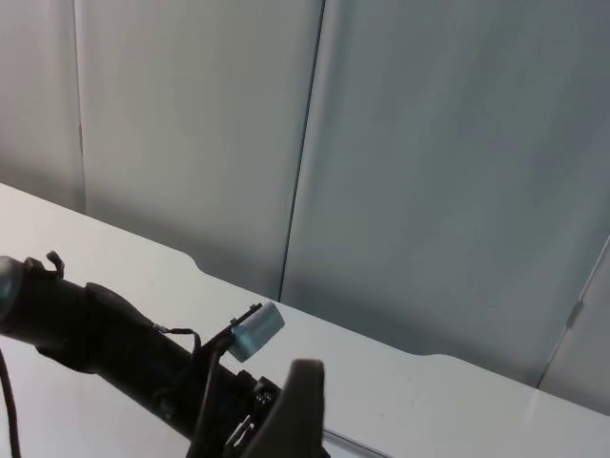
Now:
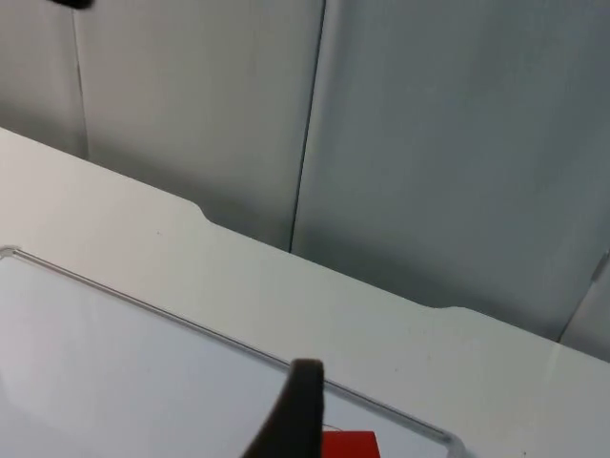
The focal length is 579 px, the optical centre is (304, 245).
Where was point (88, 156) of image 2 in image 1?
[85, 210]
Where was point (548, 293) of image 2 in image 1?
[526, 340]
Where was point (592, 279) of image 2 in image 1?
[566, 325]
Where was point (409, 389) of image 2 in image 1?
[394, 433]
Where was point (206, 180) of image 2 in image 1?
[199, 232]
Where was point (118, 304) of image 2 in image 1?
hidden
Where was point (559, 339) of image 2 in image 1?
[538, 385]
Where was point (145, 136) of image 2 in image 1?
[141, 191]
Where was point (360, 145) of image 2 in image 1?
[345, 199]
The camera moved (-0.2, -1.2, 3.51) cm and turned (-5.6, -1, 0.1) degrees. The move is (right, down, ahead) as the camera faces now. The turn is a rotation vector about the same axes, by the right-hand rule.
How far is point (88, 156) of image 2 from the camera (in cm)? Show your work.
Same point in image 1: (85, 210)
Lens distortion: small
Corrected for the turn = (85, 210) rotated by (5.6, 1, -0.1) degrees = (94, 153)
Disparity in x = 94 − 88 = 6 px, too small to triangulate
Depth ≈ 100.3 cm
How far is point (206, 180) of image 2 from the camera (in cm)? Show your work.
Same point in image 1: (199, 232)
Lens distortion: small
Corrected for the turn = (199, 232) rotated by (5.6, 1, -0.1) degrees = (209, 175)
Disparity in y = 175 − 180 = -5 px, too small to triangulate
Depth ≈ 90.7 cm
